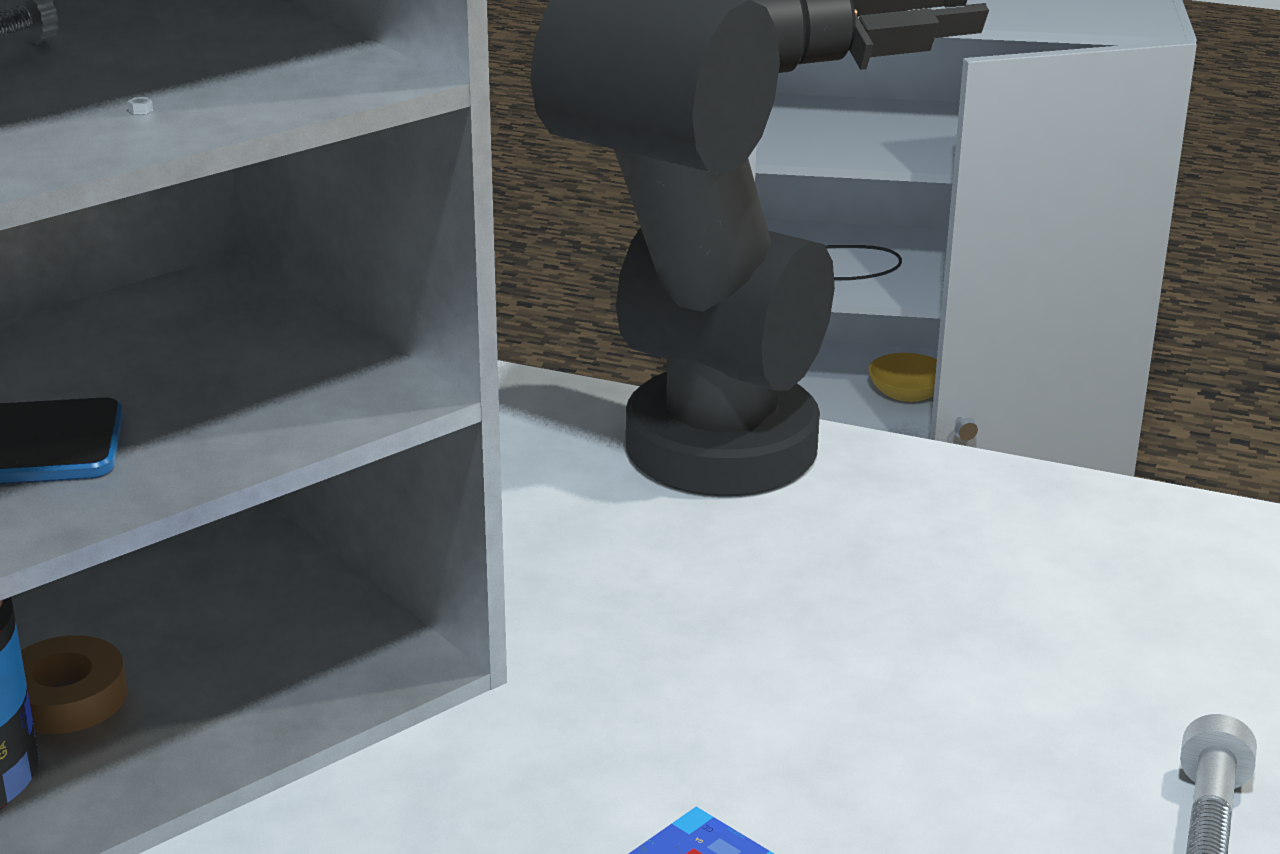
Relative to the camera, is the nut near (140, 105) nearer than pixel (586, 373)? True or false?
True.
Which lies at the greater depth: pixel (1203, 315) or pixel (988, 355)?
Pixel (1203, 315).
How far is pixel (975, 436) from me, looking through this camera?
2.41 metres.
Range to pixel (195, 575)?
1.22 metres.
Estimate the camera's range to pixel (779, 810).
1.05 metres.
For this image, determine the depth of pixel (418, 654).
1.15 metres.
